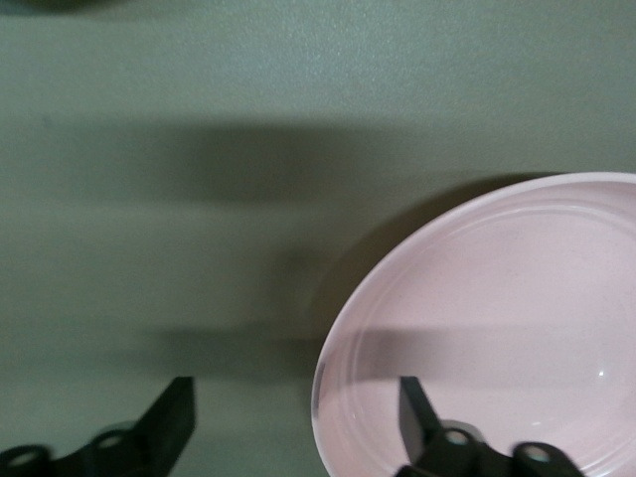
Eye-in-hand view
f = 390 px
Query: Is the spot at x=60, y=129 nearer the camera than the pink plate at x=517, y=328 is? True or false?
Result: True.
Query: What is the depth value of the spot at x=34, y=72? (Unit: inches) Digits only.
Result: 5.4
Query: what is the distance from camera to the spot at x=127, y=403 minus the distance to the spot at x=329, y=363
(Unit: inches) Digits only.
Result: 1.3
Query: How far into the scene is the spot at x=501, y=224, counting from the camera? (Unit: inches) Digits only.
Result: 6.1
Query: If I'm looking through this camera, how far away is the spot at x=84, y=247? (Unit: inches) Digits only.
Result: 6.3
Query: distance from camera to the spot at x=372, y=185? (Unit: inches) Digits only.
Result: 6.1
